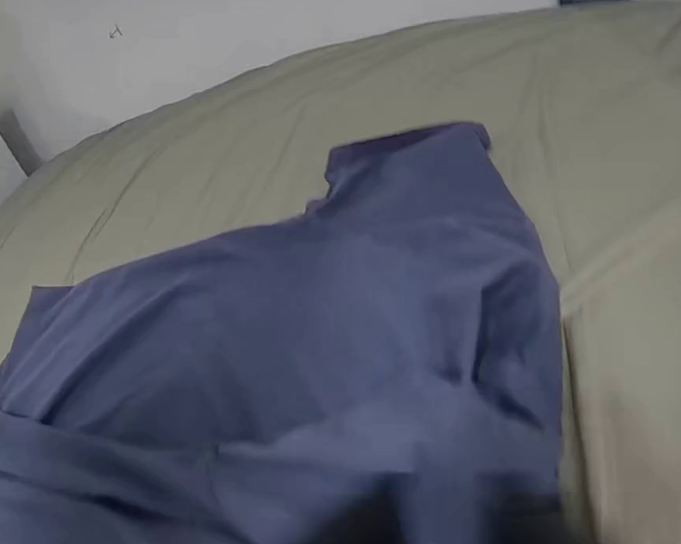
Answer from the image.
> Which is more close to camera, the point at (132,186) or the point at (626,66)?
The point at (626,66).
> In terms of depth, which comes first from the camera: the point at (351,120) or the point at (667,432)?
The point at (667,432).
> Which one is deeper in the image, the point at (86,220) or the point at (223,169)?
The point at (86,220).
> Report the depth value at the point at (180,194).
60.4 cm.
